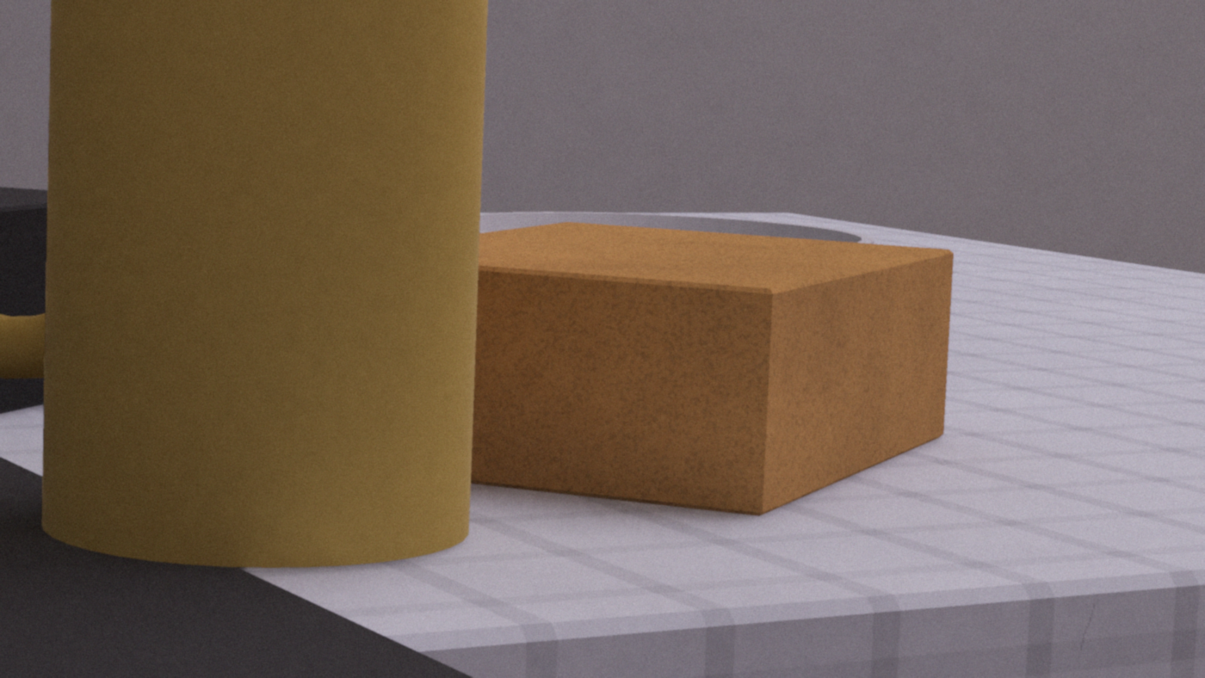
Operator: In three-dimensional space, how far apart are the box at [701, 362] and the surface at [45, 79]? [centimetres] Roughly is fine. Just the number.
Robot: 331
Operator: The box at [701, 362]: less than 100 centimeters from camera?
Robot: yes
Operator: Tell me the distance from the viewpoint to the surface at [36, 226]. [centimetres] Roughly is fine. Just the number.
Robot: 56
